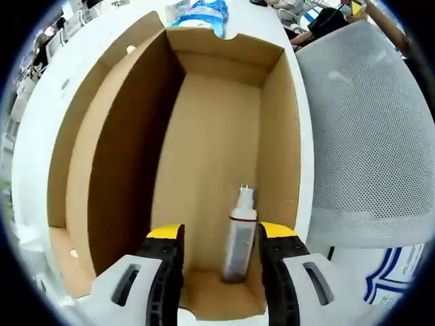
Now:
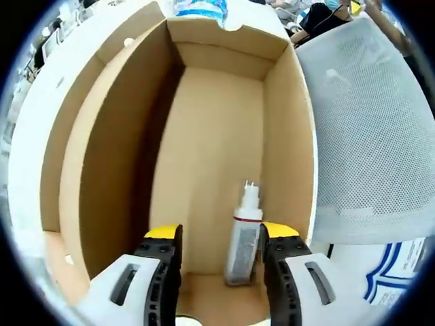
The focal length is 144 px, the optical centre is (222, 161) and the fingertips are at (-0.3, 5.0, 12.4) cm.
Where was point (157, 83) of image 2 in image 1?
[159, 88]
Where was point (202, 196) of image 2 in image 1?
[201, 197]
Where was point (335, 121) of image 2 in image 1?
[336, 123]
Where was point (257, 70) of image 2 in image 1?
[255, 77]
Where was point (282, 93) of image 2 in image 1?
[277, 99]
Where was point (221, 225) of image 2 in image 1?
[219, 224]
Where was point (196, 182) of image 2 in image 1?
[195, 183]
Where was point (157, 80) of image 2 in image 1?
[159, 86]
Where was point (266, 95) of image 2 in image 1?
[262, 101]
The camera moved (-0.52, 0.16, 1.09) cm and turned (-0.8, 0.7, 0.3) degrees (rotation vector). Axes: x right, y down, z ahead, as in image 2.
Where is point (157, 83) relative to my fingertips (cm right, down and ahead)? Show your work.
In image 1: (159, 88)
Lens distortion: too large to triangulate
Depth by eye ≈ 14.4 cm
Right of the camera ≈ -8.0 cm
Down from the camera ≈ -9.6 cm
From the fingertips = (right, down, depth) - fingertips = (-8.0, -9.6, 14.4) - (-0.3, 5.0, 12.4) = (-7.7, -14.6, 2.0) cm
Between the fingers? no
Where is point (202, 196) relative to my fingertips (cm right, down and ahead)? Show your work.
In image 1: (201, 197)
Lens distortion: small
With the camera's turn undone = (201, 197) rotated by (0.8, -0.7, -0.3) degrees = (199, 195)
Disparity in x = 199 - 202 = -3 px, too small to triangulate
Depth by eye ≈ 15.4 cm
Right of the camera ≈ -2.2 cm
Down from the camera ≈ 3.9 cm
From the fingertips = (right, down, depth) - fingertips = (-2.2, 3.9, 15.4) - (-0.3, 5.0, 12.4) = (-1.9, -1.1, 3.0) cm
Between the fingers? no
